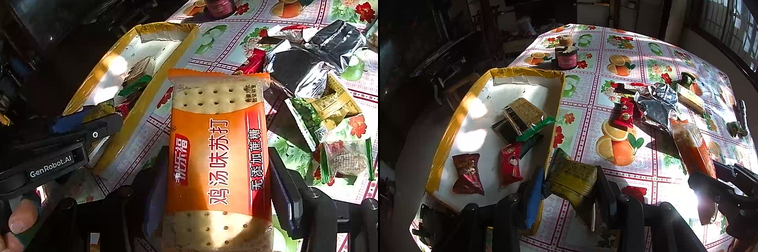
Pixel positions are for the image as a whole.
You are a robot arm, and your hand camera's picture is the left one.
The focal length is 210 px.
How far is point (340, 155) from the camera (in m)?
0.14
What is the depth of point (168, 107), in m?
0.29
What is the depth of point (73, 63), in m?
2.38
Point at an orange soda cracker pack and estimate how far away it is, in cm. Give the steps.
Pixel: (218, 161)
Edges: (167, 163), (268, 168)
Span in the image = sqrt((268 - 167)^2 + (168 - 163)^2) = 101 px
True span: about 5.1 cm
Distance from the camera = focal length * true span / span in the image = 210 * 5.1 / 101 = 10.6 cm
